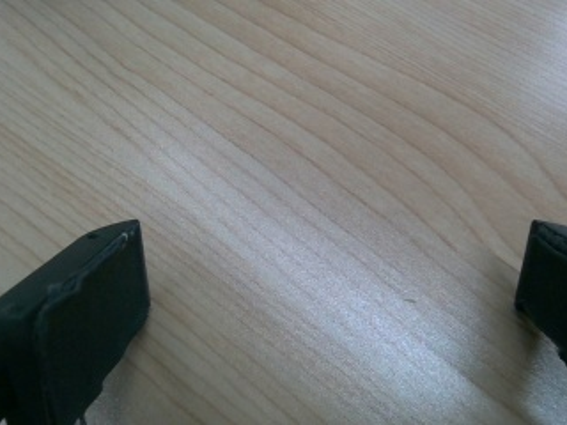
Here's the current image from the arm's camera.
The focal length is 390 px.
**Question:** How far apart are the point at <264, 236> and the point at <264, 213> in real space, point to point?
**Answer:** The distance is about 0.7 cm.

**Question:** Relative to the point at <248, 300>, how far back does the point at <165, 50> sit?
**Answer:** 4.1 cm behind.

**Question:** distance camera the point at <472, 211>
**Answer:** Roughly 10.7 cm.

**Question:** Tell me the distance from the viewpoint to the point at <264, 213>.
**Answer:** Looks like 10.9 cm.

